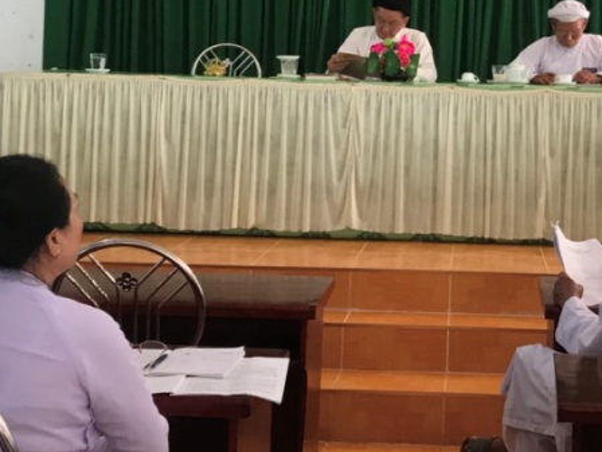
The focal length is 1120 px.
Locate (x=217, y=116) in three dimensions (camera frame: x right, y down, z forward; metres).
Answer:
(-0.40, -0.53, 5.50)

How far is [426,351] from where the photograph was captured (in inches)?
170

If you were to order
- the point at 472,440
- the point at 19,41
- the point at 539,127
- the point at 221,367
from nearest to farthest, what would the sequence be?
the point at 221,367
the point at 472,440
the point at 539,127
the point at 19,41

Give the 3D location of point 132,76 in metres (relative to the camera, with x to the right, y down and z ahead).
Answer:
(-0.82, -0.74, 5.60)

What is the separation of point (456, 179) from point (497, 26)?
7.52 feet

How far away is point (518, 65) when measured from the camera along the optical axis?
226 inches

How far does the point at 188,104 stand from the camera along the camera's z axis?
18.1 feet

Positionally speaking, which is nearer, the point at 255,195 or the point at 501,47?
the point at 255,195

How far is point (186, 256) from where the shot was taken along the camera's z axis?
5.13 metres

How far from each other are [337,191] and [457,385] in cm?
157

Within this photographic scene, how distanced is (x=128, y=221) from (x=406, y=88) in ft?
4.96

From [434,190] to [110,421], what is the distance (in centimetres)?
358

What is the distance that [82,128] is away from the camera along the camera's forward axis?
566 cm

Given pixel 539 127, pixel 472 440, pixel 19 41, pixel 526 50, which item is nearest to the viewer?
pixel 472 440

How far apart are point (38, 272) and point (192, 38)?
18.4 feet

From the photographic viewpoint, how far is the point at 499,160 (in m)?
5.28

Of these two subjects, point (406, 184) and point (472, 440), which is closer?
point (472, 440)

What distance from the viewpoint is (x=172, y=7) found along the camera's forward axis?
24.6 ft

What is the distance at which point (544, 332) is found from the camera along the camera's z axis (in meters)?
4.30

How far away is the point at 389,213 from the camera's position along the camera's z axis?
17.7ft

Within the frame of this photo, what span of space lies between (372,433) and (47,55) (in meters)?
4.46

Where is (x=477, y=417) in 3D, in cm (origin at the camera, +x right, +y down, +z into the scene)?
(63, 67, 399)

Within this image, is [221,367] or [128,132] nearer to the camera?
[221,367]
